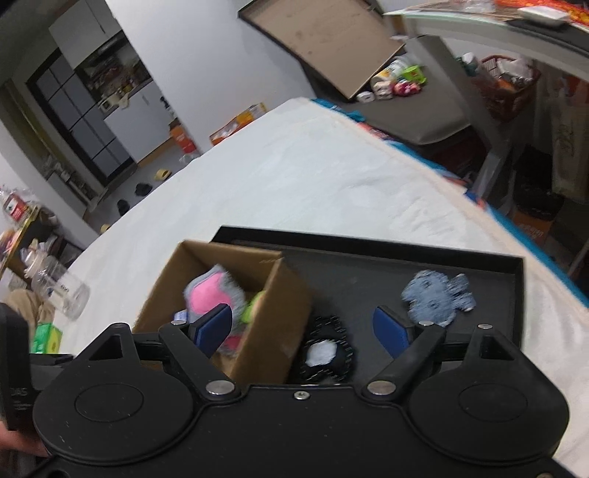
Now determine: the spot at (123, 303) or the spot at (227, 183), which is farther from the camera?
The spot at (227, 183)
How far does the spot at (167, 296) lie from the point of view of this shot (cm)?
29.7 centimeters
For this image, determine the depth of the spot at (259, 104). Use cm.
149.0 centimeters
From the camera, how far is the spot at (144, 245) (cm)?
56.6 centimeters
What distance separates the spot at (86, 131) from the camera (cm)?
230.0 centimeters
